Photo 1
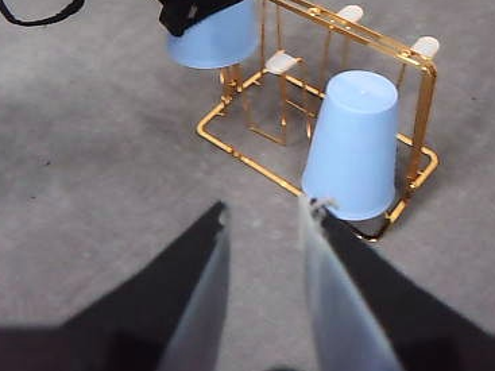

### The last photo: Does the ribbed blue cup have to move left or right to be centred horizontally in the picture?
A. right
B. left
B

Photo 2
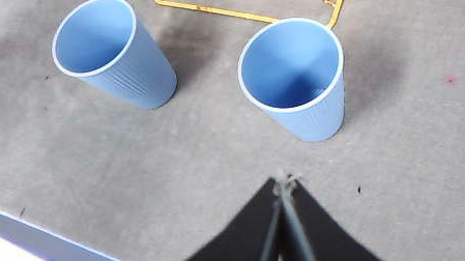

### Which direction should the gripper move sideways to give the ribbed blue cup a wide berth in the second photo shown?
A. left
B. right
B

